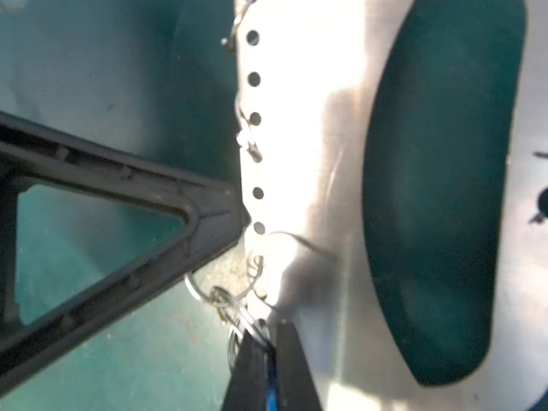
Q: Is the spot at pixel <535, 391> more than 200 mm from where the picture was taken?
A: no
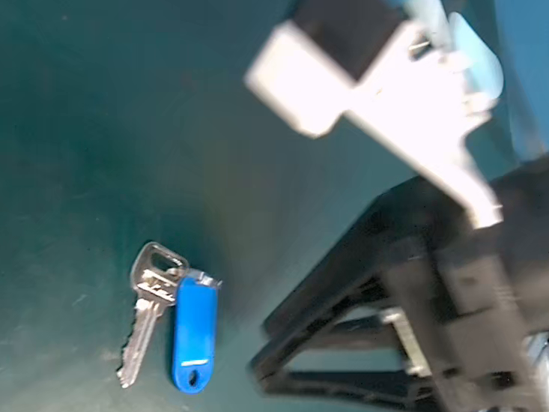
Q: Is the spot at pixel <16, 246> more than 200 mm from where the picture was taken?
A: no
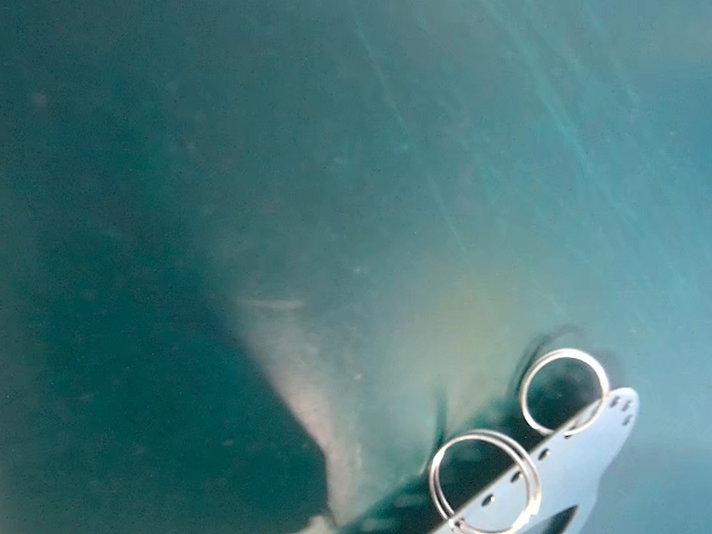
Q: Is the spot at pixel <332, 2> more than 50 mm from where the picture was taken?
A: yes
